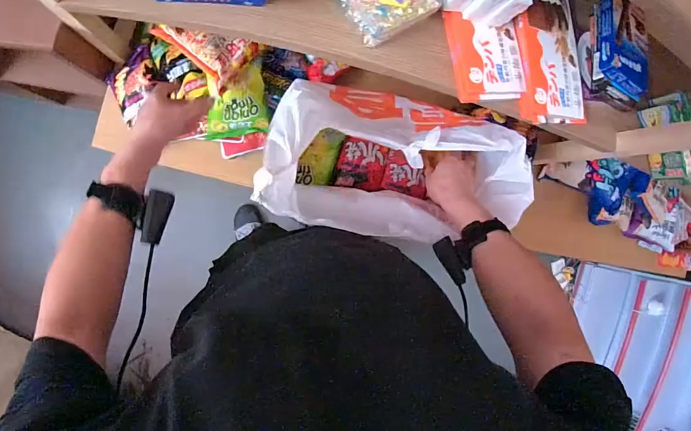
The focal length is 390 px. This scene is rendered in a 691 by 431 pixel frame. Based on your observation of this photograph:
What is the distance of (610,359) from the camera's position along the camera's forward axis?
174.1cm

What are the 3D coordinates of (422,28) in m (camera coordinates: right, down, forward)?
(0.109, -0.255, 0.485)

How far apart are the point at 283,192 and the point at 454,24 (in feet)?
1.104

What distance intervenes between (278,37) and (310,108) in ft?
0.339

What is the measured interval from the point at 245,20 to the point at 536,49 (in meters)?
0.401

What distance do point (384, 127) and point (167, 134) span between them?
1.023 feet

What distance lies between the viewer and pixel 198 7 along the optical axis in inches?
16.66

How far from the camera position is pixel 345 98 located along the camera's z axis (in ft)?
1.968

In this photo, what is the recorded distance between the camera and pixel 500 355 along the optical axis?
53.1 cm

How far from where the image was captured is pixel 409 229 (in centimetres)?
57.1

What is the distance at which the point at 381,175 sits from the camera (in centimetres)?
72.7

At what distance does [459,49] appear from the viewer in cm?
47.7

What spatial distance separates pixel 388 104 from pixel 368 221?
198mm

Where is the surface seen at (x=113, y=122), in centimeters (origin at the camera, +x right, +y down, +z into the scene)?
(-48.4, -18.5, 69.5)

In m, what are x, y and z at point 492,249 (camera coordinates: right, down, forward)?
(0.195, 0.049, 0.492)

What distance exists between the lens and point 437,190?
593 mm

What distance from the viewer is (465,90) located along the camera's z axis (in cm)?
47.9
